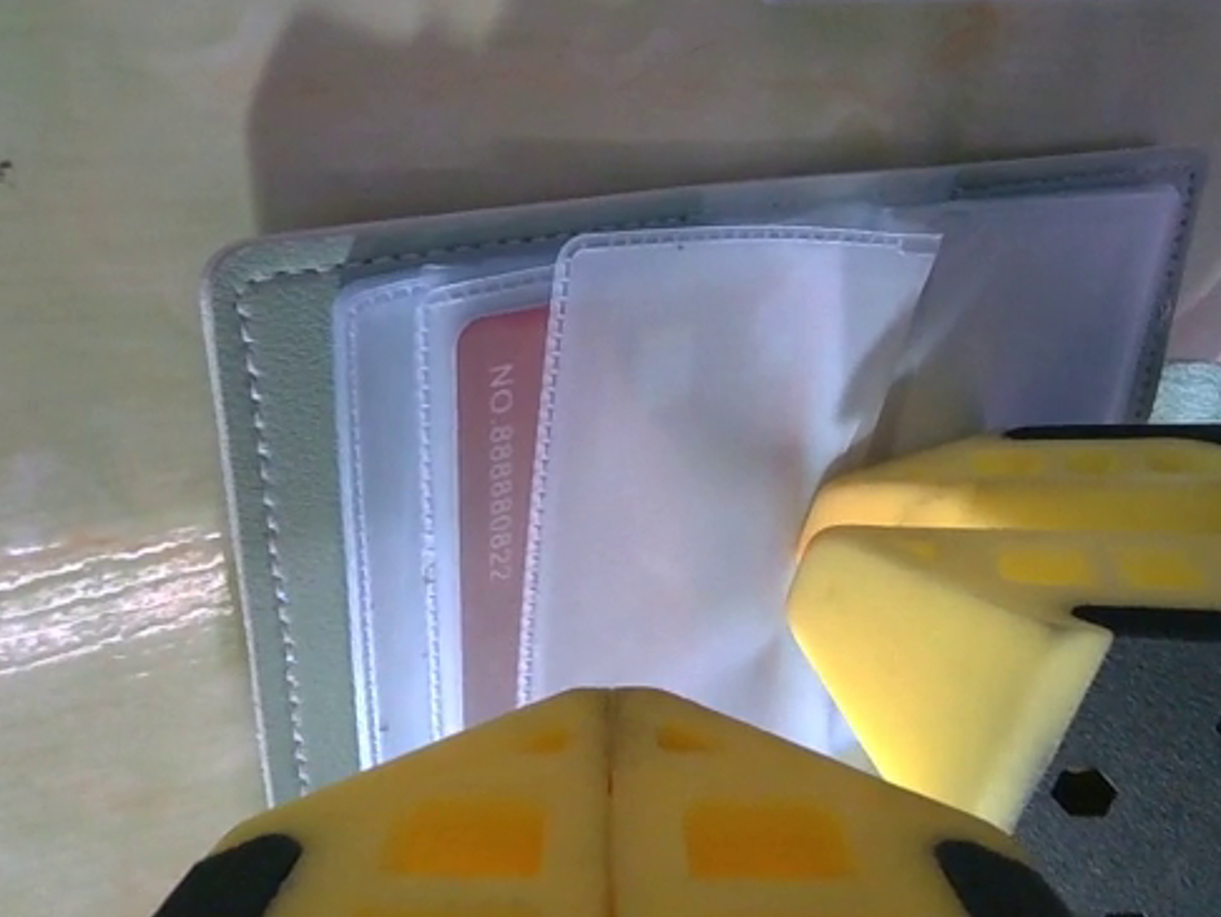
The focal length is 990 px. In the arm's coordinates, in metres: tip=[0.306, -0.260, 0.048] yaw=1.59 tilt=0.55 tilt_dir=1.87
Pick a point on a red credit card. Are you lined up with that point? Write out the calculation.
Red credit card: at (496, 350)
Where the gripper would land: (490, 540)
Error right in the picture ≈ 0.001 m
Error up in the picture ≈ 0.024 m
Picture right, in the arm's axes = (cos(yaw), sin(yaw)) = (cos(1.59), sin(1.59)) = (-0.019, 1.000)
Picture up, in the arm's axes = (-sin(yaw), cos(yaw)) = (-1.000, -0.019)
Move = error right × picture right + error up × picture up = 0.001 × (-0.019, 1.000) + 0.024 × (-1.000, -0.019) = (-0.024, 0.001) m
Goal = tip + move = (0.306, -0.260) + (-0.024, 0.001) = (0.282, -0.259) m
Distance to move = √((-0.024)² + 0.001²) = 0.024 m
Lined up (within 0.02 m)? 0.024 ≥ 0.02, so no
